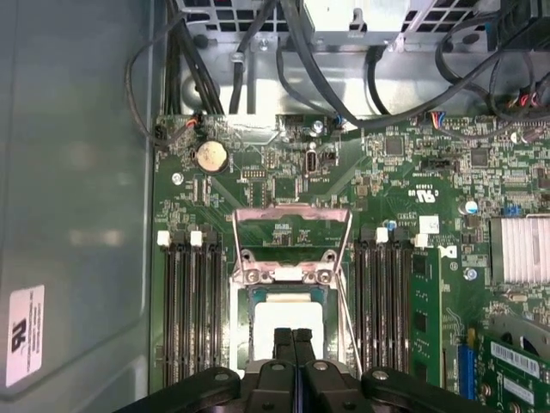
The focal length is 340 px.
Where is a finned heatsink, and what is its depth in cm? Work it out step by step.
Location: (520, 240)
Opposite edges: (520, 218), (520, 282)
Span in the image = 282 − 218 = 64 px
True span ≈ 4.1 cm
Depth = focal length × true span / span in the image = 340 × 4.1 / 64 = 21.8 cm
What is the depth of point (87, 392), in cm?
15.4
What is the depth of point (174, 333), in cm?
22.1
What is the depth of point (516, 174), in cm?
22.9
